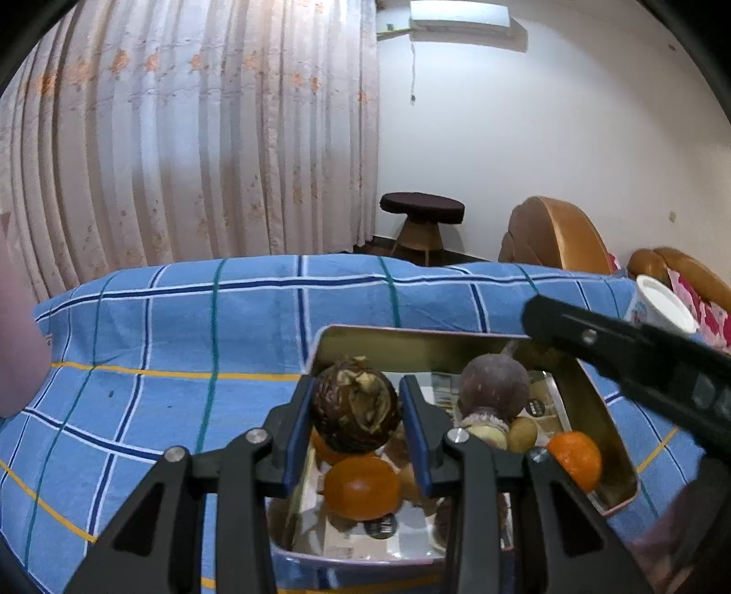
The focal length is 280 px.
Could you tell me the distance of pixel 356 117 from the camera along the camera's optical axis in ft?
5.49

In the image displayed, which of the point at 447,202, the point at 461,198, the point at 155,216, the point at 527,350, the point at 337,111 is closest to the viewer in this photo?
the point at 527,350

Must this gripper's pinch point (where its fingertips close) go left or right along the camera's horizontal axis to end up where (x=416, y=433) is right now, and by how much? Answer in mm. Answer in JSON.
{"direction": "right", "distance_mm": 19}

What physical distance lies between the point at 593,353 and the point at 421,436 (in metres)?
0.07

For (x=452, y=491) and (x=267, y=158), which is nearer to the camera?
(x=452, y=491)

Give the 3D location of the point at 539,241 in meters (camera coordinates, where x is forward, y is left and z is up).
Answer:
(1.110, -0.878, 0.346)

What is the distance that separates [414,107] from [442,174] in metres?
0.64

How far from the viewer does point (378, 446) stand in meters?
0.10

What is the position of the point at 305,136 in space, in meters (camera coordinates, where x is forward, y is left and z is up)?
(1.333, 0.289, 0.994)

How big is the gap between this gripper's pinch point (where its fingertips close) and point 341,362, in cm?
2.5

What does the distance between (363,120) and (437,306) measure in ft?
7.00

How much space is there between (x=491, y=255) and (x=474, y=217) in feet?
1.23

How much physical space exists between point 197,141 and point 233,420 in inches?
42.47

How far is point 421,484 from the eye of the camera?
0.224 feet

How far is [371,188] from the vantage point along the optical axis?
219.5cm

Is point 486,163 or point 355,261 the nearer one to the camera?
point 355,261

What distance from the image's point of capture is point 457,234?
2.26 meters

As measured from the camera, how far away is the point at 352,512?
0.356 feet

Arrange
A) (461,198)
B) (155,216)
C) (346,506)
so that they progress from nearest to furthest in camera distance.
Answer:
(346,506) < (155,216) < (461,198)

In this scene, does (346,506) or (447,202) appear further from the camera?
(447,202)

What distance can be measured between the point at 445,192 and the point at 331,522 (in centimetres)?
241.9

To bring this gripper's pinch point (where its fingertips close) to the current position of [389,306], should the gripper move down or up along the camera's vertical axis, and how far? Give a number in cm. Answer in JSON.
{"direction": "up", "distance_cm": 4.0}

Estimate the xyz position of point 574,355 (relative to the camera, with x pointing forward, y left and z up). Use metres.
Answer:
(0.080, -0.081, -0.016)

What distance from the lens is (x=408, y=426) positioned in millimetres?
95

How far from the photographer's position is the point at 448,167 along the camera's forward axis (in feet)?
6.57

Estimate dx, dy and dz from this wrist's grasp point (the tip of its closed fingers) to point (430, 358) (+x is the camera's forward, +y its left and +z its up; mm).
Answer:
(74, -56, 0)

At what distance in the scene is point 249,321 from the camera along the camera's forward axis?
0.22 metres
